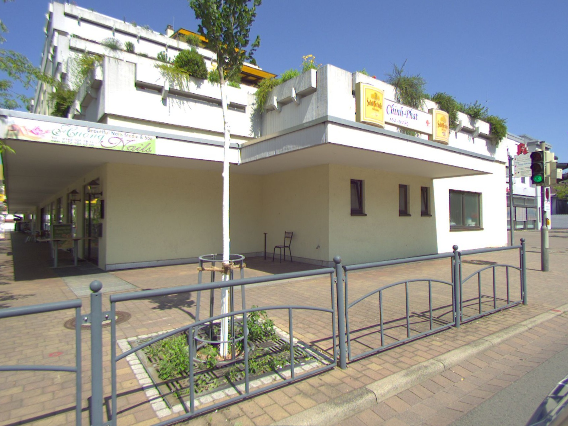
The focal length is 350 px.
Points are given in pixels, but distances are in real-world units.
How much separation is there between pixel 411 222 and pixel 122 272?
346 inches

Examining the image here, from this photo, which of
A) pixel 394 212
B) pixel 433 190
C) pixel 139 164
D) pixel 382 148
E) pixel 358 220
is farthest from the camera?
pixel 433 190

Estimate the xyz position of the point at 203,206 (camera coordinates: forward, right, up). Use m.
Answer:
(10.55, -2.40, 0.20)

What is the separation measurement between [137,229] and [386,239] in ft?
23.6

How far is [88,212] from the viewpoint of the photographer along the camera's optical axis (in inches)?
435

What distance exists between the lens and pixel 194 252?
1035 centimetres

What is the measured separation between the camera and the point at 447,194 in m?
13.1

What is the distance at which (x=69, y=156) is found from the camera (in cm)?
811

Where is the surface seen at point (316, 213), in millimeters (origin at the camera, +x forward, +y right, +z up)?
(9791, 896, -20)

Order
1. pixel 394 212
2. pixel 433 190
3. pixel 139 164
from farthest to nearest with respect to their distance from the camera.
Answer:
pixel 433 190
pixel 394 212
pixel 139 164

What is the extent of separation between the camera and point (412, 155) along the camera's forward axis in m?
8.11

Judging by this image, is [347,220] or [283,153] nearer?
[283,153]

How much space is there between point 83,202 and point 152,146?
601cm

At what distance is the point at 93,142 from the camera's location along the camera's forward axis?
271 inches

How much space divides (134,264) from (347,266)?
18.4 ft

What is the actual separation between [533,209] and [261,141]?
128 ft

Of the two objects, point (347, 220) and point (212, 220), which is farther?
point (212, 220)

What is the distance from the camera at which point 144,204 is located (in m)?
9.52

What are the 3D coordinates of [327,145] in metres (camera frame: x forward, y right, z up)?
(7.14, 0.89, 1.33)

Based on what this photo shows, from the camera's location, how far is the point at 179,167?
10.0m

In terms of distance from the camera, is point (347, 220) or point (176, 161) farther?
point (347, 220)

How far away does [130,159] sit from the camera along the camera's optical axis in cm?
876

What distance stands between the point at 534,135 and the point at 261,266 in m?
41.3
